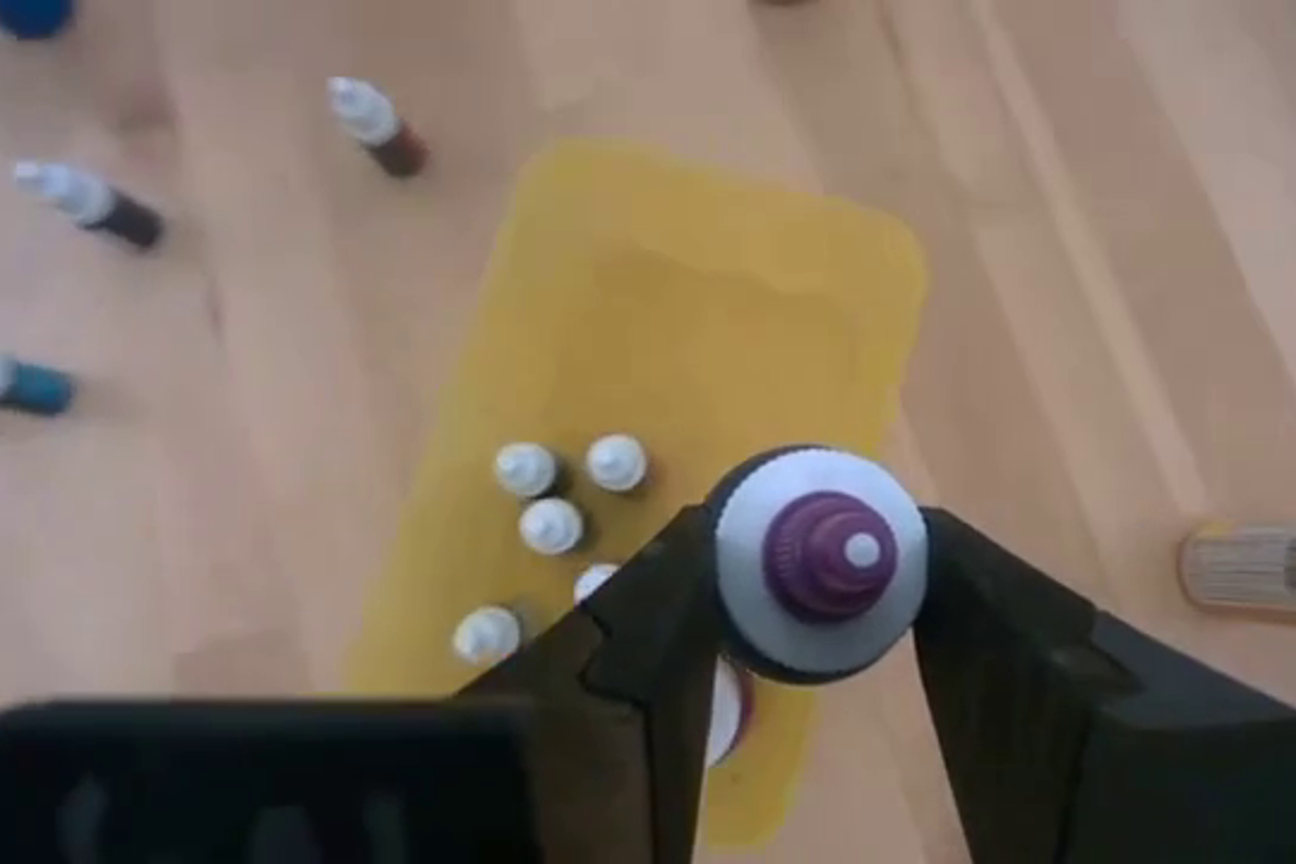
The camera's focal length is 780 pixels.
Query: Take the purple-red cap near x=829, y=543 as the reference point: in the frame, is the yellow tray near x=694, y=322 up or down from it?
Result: up
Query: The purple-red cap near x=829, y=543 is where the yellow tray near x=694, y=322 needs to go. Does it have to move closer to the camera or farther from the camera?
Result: closer
